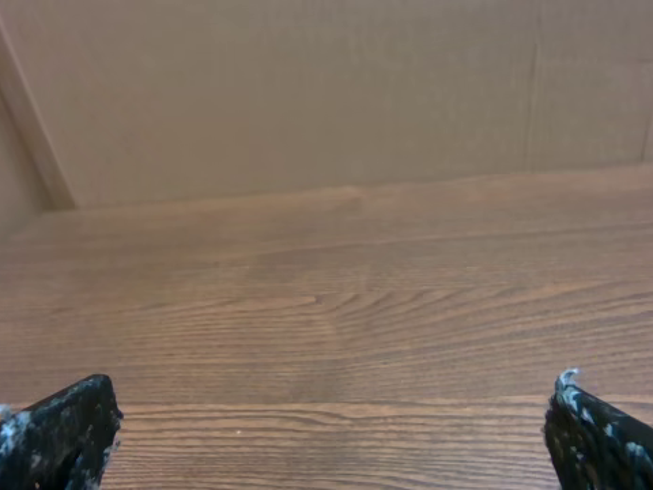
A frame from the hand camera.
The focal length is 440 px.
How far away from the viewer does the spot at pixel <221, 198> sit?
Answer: Approx. 65.7 cm
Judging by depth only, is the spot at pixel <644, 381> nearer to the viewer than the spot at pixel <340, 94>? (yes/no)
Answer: Yes
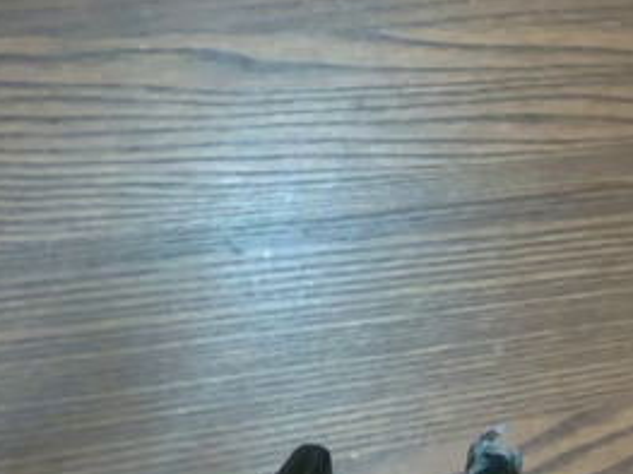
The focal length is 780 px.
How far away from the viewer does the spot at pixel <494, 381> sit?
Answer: Approx. 30.3 cm
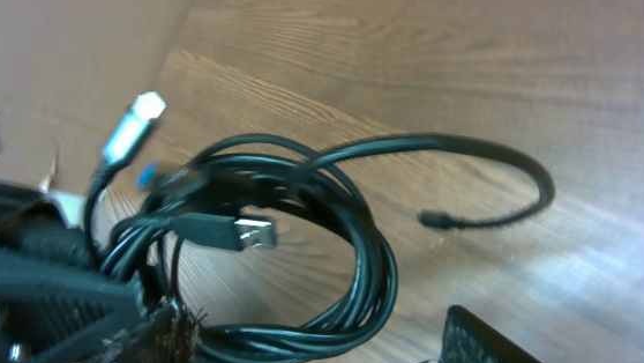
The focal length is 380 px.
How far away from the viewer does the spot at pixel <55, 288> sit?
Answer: Approx. 15.2 cm
